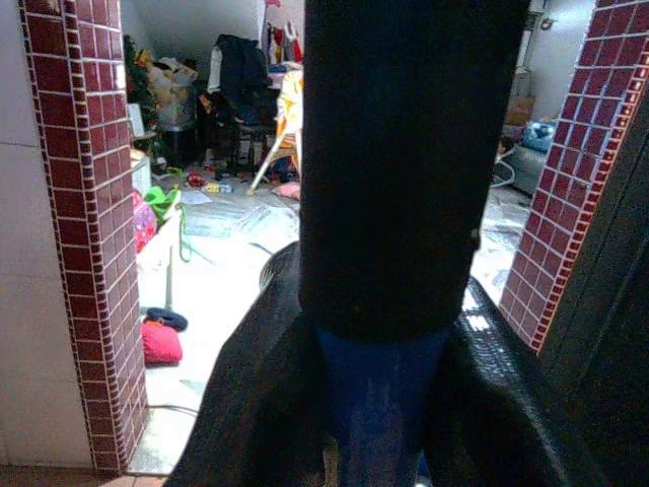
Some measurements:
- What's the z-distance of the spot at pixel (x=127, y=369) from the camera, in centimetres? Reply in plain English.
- The spot at pixel (x=127, y=369) sits about 89.8 centimeters away.
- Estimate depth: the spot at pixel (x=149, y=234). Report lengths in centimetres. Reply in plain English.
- It's roughly 112.0 centimeters from the lens.
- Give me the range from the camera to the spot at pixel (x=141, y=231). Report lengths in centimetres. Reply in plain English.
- The camera is 107.1 centimeters from the spot at pixel (x=141, y=231).
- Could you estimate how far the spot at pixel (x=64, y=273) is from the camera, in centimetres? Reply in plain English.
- I'd say 73.6 centimeters.
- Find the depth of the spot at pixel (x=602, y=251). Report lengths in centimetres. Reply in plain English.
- About 79.1 centimeters from the camera.
